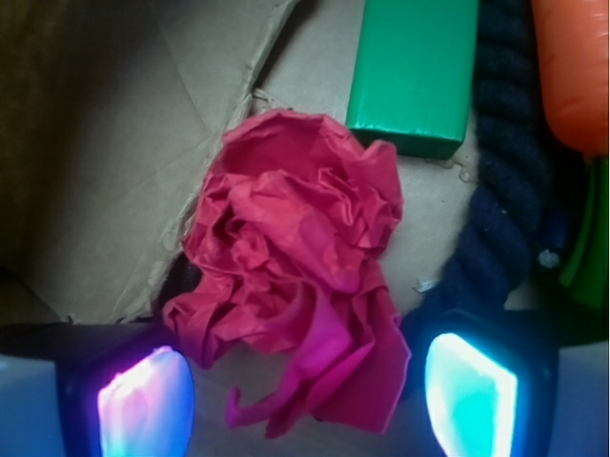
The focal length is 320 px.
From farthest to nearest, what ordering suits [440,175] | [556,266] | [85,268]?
[85,268]
[440,175]
[556,266]

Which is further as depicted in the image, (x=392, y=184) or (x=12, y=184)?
(x=12, y=184)

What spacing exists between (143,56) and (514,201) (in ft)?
0.413

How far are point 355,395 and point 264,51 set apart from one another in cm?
9.5

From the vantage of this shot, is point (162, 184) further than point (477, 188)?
Yes

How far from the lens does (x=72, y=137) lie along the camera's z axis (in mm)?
117

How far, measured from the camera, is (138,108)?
0.110 metres

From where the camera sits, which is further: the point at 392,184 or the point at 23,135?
the point at 23,135

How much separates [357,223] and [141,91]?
94 mm

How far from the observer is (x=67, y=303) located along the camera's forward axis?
115 mm

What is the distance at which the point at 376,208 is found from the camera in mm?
68

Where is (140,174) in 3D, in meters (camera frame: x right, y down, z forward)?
(-0.053, -0.021, 0.110)

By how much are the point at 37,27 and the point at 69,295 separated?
107 mm

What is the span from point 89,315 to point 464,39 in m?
0.146

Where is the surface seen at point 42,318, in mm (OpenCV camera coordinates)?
(-99, 34, 119)

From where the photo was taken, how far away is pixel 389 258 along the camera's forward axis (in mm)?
91

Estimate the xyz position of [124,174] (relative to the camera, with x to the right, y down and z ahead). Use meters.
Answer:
(-0.060, -0.021, 0.111)

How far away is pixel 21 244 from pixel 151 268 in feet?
0.230

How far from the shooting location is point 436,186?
3.50 inches

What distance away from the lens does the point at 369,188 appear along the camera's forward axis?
0.068 metres

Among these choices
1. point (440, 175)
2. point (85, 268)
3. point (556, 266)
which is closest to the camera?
point (556, 266)

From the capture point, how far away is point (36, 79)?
11.6 centimetres

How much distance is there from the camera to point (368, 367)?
62 mm
